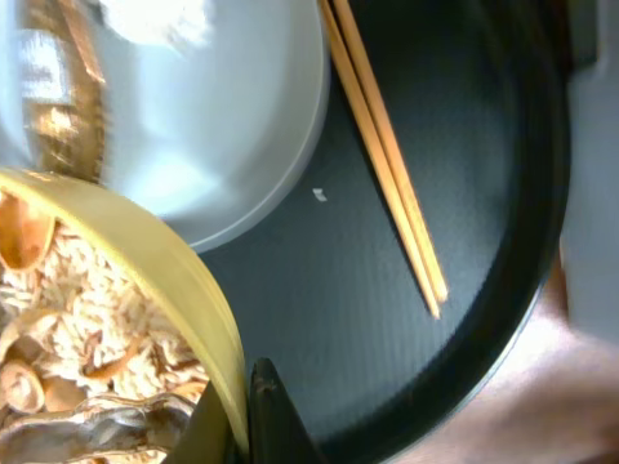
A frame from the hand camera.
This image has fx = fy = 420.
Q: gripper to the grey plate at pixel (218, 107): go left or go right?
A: left
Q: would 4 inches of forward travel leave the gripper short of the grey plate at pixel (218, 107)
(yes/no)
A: Yes.
